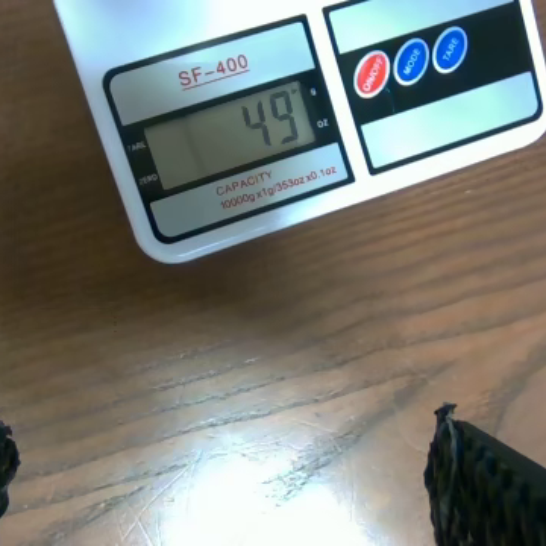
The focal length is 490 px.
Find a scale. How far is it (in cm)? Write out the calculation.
Location: (279, 108)
Edges: (99, 131), (543, 131)
Span in the image = 543 - 99 = 444 px
True span ≈ 15.0 cm
Distance = focal length * true span / span in the image = 490 * 15.0 / 444 = 16.6 cm
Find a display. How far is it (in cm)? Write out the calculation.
Location: (246, 129)
Edges: (154, 160), (305, 110)
Span in the image = sqrt((305 - 154)^2 + (160 - 110)^2) = 159 px
True span ≈ 5.0 cm
Distance = focal length * true span / span in the image = 490 * 5.0 / 159 = 15.4 cm
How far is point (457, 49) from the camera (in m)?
0.16
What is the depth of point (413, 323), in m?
0.18
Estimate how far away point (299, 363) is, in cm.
17.1
